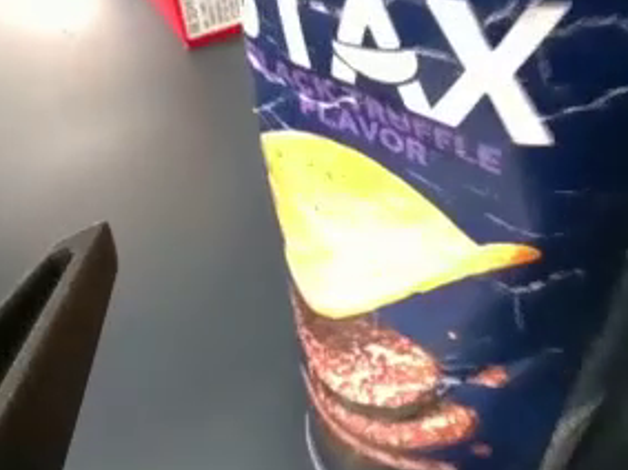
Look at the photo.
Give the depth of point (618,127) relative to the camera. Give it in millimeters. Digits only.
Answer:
85
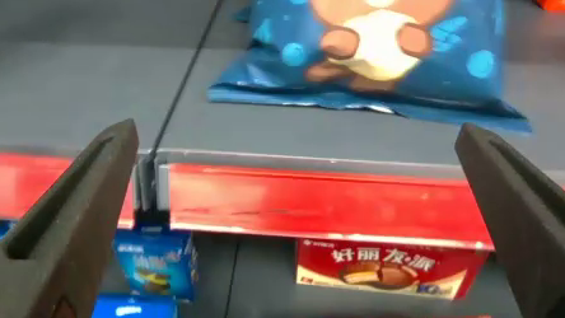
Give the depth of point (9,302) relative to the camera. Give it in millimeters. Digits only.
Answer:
67
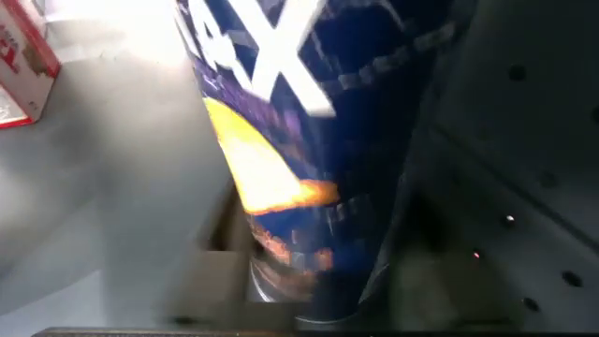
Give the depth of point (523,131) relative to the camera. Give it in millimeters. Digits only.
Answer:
101
